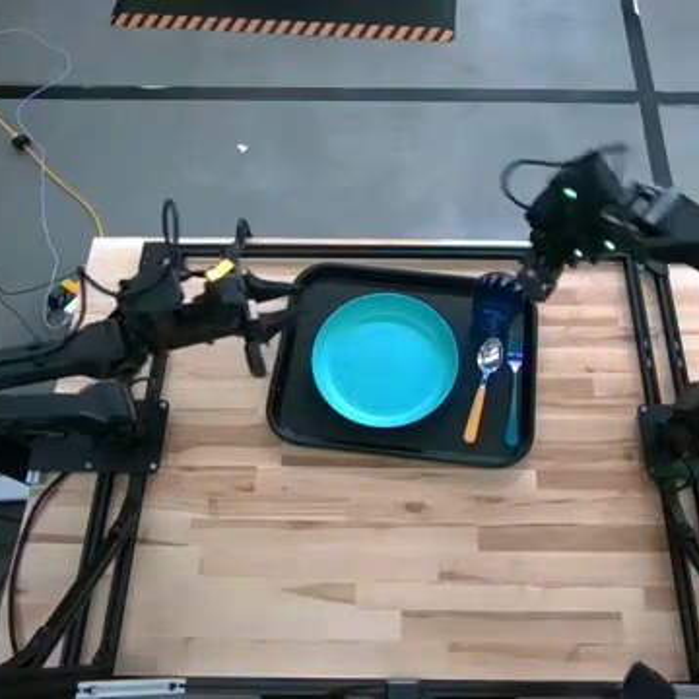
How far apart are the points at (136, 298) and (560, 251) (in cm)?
54.7
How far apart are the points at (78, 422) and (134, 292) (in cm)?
27.0
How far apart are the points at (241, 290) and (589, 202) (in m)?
0.467
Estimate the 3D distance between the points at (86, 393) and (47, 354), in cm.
15.9
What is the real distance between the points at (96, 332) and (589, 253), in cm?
64.0
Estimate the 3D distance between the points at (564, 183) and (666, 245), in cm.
14.0
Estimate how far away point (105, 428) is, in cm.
90.6
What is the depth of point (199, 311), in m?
0.810
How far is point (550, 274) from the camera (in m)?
0.844
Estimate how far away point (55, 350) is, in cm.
75.8
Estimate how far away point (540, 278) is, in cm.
83.7
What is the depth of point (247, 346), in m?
0.798
